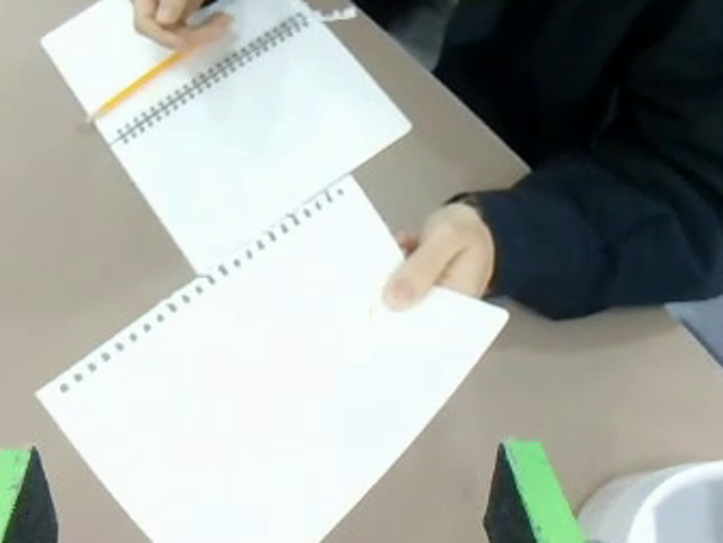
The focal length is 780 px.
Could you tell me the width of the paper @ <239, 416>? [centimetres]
28.6 cm
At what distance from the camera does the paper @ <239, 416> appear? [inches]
22.4 in
